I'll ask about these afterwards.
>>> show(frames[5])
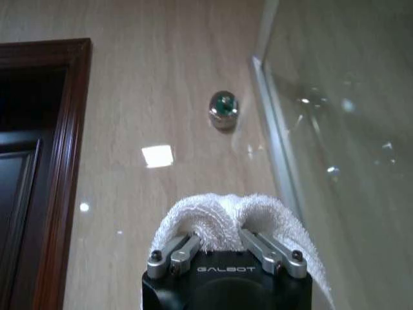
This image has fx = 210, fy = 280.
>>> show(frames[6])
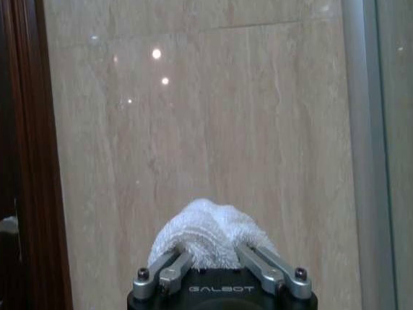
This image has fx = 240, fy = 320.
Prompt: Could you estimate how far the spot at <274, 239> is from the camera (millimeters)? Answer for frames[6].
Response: It's about 403 mm away.

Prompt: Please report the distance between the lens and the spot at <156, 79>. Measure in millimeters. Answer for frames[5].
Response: 681 mm, roughly.

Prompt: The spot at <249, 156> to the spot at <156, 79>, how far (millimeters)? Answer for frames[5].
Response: The distance is about 352 mm.

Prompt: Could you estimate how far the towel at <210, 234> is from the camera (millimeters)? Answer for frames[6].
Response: 155 mm or so.

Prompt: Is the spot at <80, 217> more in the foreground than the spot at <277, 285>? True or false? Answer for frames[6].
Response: false

